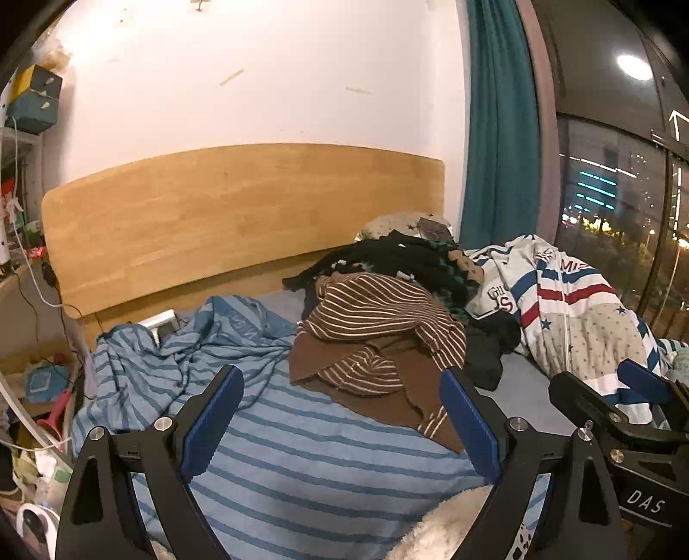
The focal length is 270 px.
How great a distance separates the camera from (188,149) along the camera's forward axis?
0.56 meters

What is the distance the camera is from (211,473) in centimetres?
31.7

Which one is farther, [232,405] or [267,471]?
[267,471]

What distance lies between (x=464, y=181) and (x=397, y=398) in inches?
40.71

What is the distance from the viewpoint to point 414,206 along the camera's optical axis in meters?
1.05

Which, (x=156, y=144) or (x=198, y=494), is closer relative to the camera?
(x=198, y=494)

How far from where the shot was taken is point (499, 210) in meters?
0.96

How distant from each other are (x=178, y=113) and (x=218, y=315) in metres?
0.59

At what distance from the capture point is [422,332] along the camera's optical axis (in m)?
0.49

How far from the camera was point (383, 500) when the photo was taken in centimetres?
29.8

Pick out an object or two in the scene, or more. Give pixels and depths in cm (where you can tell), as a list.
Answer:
- star-and-stripe quilt (573,302)
- brown striped garment (379,328): 50.4 cm
- light blue striped cloth (276,435): 40.3 cm
- wooden headboard (241,216): 67.3 cm

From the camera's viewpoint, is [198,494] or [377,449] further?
[377,449]

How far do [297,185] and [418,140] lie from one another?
26.15 inches

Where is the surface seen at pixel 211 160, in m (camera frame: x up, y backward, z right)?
(0.349, -0.560, -0.330)

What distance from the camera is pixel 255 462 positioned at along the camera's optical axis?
34.9cm

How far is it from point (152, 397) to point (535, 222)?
133.2 cm

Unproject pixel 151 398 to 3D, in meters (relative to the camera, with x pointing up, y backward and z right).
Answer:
(-0.191, -0.377, -0.350)

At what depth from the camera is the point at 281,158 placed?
26.41 inches
